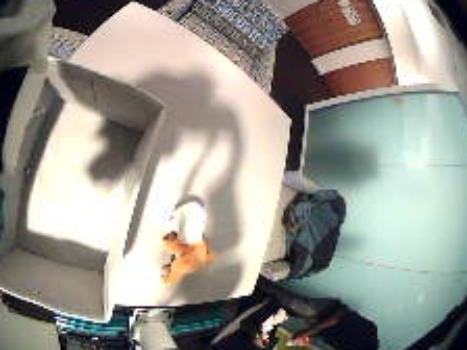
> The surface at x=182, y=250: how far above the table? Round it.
Relative to the table, the height of the surface at x=182, y=250 is 6 centimeters.
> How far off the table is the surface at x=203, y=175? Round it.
Measured up from the table, the surface at x=203, y=175 is at 0 centimeters.
